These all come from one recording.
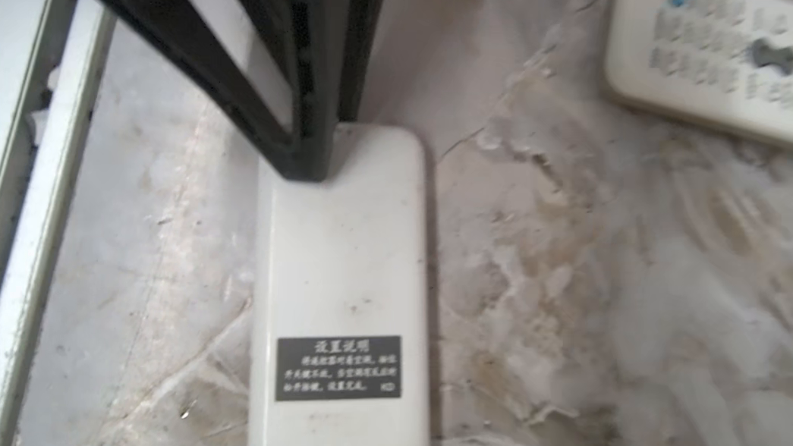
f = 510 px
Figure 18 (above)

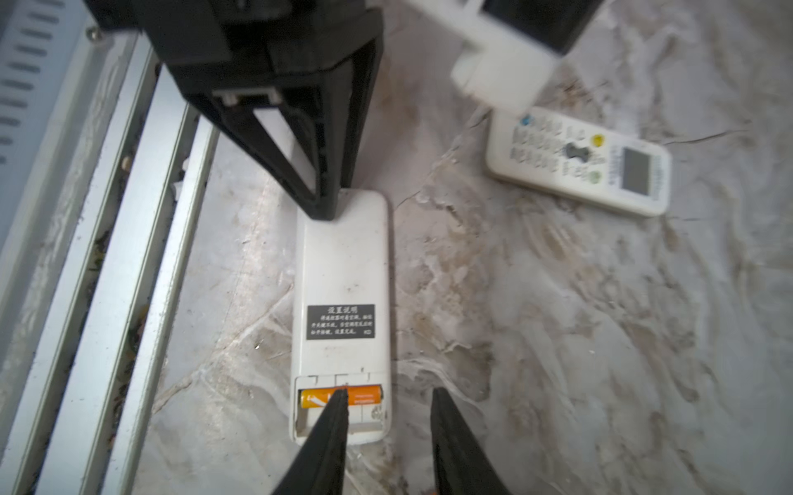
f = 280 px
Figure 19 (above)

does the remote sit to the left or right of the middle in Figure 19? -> Right.
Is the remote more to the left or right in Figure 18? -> Right.
